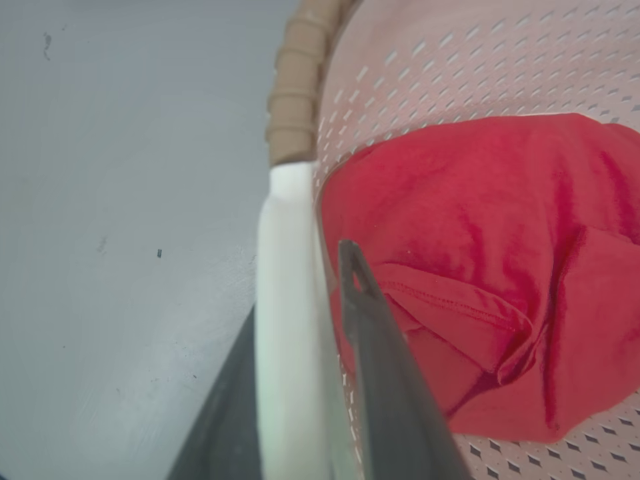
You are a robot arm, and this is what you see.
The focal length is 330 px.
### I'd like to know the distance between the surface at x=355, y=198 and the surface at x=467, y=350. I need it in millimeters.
111 mm

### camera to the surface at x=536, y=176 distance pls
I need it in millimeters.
179 mm

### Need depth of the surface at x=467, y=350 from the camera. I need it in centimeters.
18.5 cm

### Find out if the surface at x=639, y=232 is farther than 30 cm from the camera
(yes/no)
No

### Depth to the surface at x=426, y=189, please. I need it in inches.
7.6 in

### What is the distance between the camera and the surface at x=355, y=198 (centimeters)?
20.3 cm

